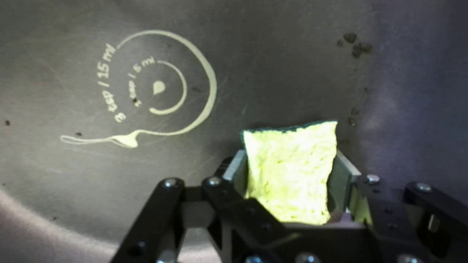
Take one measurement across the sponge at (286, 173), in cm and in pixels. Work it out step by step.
Physical size ≈ 4.6 cm
Opposite edges: (248, 173), (330, 173)
Size in the image = 330 - 248 = 82 px
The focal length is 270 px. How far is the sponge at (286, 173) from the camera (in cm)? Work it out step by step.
Depth = focal length · physical size / size in the image = 270 · 4.6 / 82 = 15.1 cm
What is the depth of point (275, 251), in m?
0.073
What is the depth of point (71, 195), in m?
0.165
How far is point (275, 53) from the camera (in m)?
0.140
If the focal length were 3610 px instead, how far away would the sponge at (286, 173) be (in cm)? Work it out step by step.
Depth = focal length · physical size / size in the image = 3610 · 4.6 / 82 = 202.5 cm
